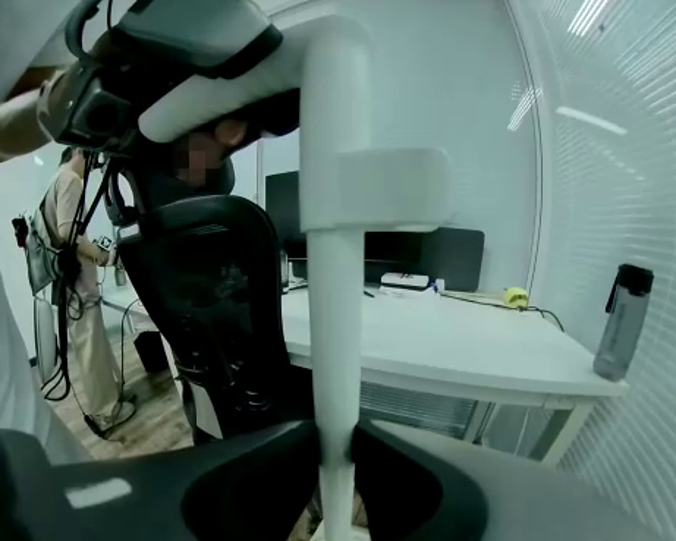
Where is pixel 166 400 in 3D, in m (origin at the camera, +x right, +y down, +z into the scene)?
(-1.088, 0.772, 1.021)

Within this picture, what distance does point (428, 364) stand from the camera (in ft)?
1.03

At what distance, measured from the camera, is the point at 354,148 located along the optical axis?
0.234 feet

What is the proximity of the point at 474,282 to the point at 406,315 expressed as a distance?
1.370 feet

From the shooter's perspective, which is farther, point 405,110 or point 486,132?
point 405,110

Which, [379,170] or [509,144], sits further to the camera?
[509,144]

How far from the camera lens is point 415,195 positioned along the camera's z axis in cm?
6.3

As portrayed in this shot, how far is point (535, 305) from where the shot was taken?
68.3cm

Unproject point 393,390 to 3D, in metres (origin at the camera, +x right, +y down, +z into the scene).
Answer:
(0.290, 0.608, 1.004)

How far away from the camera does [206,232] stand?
0.30 metres

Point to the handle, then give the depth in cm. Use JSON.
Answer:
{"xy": [333, 227], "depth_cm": 7.5}

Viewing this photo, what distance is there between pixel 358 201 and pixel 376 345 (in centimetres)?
35.8

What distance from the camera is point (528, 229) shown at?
2.367 feet

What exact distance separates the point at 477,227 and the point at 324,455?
938mm

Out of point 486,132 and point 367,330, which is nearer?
point 367,330

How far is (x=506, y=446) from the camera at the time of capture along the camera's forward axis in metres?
0.59

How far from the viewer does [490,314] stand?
0.57 m

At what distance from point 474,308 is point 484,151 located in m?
0.62
